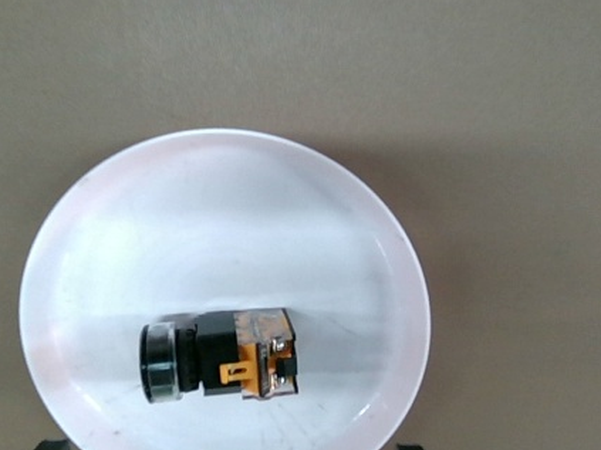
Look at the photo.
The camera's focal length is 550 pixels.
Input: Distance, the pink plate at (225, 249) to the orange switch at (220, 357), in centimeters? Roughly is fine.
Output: 5 cm
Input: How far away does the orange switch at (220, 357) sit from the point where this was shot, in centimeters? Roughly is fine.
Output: 23 cm
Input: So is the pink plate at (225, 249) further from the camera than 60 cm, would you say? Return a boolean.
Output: false
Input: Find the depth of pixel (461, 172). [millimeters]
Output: 250 mm
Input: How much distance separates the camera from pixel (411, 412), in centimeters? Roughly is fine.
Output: 28 cm
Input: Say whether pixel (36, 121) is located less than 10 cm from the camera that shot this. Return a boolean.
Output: false
